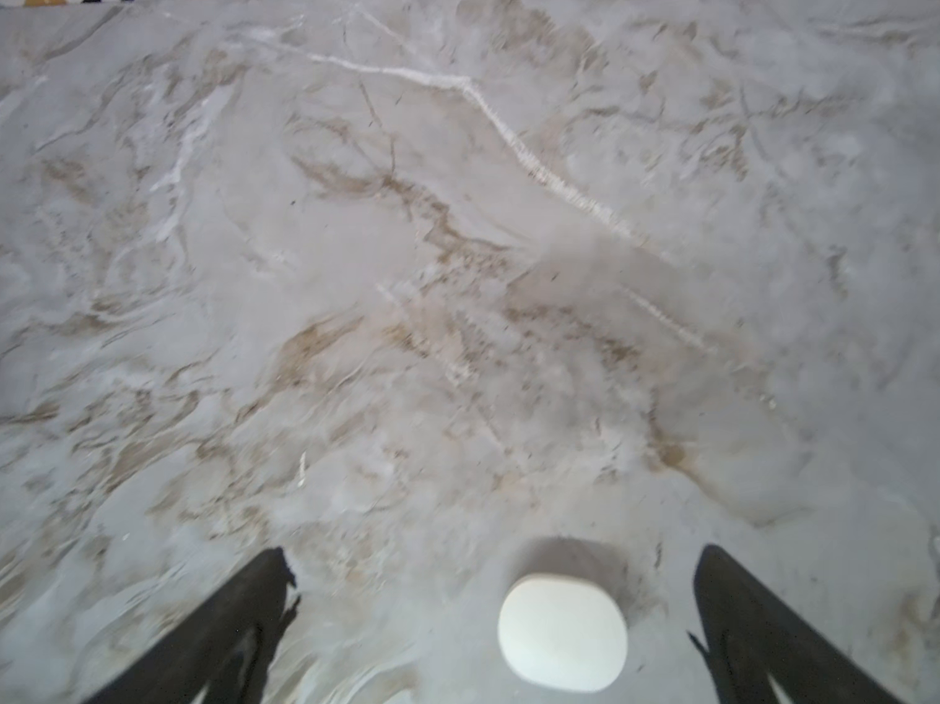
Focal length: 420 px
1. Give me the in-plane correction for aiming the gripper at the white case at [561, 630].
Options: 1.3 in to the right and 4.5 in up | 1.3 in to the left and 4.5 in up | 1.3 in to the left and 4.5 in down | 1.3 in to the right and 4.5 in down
1.3 in to the right and 4.5 in down
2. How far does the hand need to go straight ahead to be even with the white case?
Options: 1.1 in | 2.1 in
2.1 in
